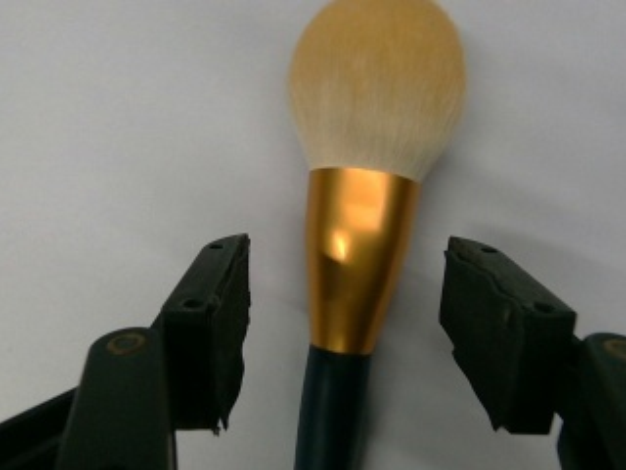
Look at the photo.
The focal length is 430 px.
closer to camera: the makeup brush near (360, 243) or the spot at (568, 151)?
the makeup brush near (360, 243)
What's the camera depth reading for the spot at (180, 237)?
13.0 centimetres
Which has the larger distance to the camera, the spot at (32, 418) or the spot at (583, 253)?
the spot at (583, 253)
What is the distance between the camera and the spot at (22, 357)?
12.8 centimetres
